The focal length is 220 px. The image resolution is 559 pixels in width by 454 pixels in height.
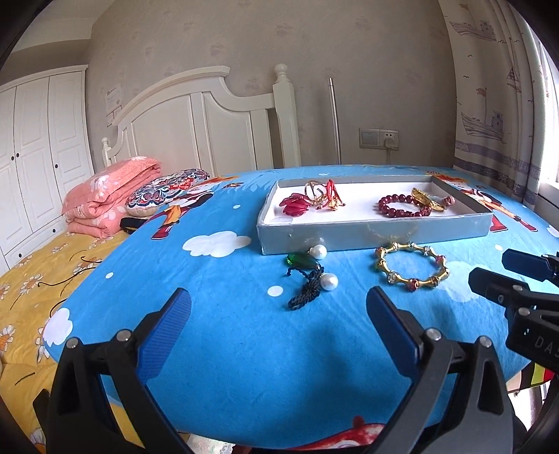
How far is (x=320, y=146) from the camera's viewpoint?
0.878m

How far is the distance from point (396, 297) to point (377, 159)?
33.09 inches

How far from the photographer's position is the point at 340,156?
0.800 meters

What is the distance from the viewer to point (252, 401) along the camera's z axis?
8.9 centimetres

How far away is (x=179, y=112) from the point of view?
93.5 centimetres

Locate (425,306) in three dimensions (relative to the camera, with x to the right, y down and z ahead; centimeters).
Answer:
(10.9, 5.7, 12.6)

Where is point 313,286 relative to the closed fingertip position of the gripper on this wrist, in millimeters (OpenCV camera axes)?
(26, 8, 26)

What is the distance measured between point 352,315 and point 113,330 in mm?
197

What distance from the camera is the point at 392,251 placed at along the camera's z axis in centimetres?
19.1

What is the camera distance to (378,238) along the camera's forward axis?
195 mm

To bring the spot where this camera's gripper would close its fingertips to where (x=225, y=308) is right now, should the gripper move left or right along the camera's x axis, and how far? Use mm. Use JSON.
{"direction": "left", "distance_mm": 41}

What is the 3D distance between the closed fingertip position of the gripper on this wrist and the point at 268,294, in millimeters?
41

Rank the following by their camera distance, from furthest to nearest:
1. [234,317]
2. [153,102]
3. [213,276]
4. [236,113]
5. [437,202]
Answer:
1. [153,102]
2. [236,113]
3. [437,202]
4. [213,276]
5. [234,317]

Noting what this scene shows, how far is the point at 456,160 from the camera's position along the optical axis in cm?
52.5

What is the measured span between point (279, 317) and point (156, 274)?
0.148 m

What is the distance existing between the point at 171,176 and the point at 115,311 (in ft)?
2.742

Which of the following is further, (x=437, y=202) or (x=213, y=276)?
(x=437, y=202)

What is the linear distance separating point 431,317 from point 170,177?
992mm

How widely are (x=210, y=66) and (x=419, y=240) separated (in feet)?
3.829

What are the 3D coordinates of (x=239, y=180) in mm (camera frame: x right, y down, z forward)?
(-95, -121, 504)

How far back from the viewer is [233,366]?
0.362 feet

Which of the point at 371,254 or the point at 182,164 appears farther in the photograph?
the point at 182,164

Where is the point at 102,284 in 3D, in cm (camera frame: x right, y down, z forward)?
(-21.6, 6.6, 19.2)

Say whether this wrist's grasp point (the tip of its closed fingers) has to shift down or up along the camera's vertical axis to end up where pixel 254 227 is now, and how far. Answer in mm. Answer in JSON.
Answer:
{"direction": "up", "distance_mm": 38}

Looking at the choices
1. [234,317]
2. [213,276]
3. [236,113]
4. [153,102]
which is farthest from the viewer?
[153,102]

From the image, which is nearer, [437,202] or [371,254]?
[371,254]

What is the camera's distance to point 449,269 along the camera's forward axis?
0.500 ft
